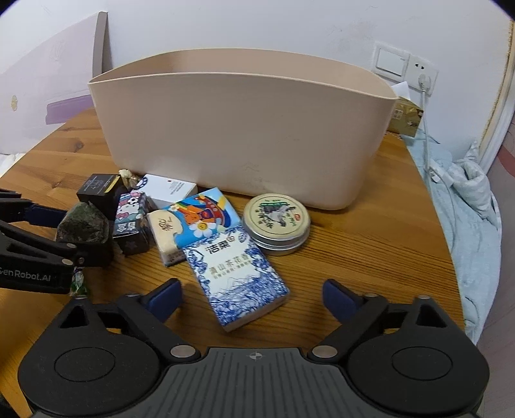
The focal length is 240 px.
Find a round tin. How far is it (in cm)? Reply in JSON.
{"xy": [277, 223], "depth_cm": 18.0}
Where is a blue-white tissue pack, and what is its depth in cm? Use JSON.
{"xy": [238, 277], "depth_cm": 14.6}
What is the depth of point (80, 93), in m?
0.547
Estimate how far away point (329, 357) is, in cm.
5.5
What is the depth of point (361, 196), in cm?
24.2
